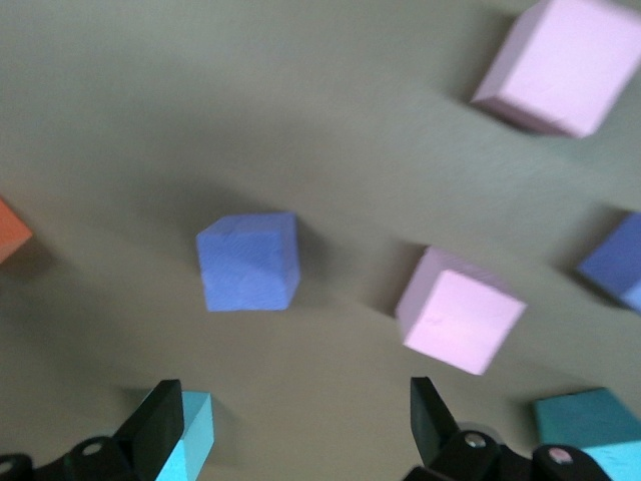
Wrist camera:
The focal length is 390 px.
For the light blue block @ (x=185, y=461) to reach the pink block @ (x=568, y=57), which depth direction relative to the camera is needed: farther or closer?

Closer

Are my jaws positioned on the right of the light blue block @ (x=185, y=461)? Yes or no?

Yes

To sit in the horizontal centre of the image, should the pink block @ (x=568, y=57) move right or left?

Left

